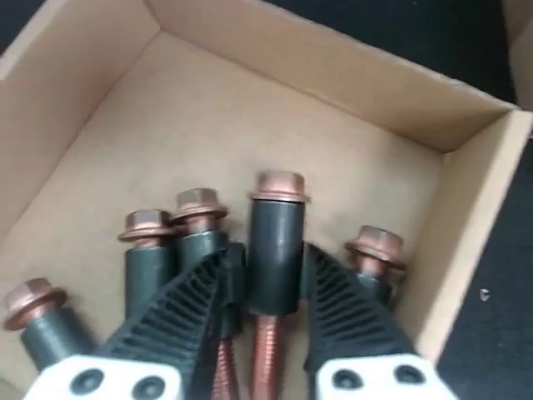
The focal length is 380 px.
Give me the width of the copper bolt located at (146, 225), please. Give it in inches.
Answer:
My estimate is 0.7 inches.
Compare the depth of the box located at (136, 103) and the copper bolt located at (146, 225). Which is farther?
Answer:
The box is farther.
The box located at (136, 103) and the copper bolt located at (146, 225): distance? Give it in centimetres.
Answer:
Straight line: 6.7 centimetres.
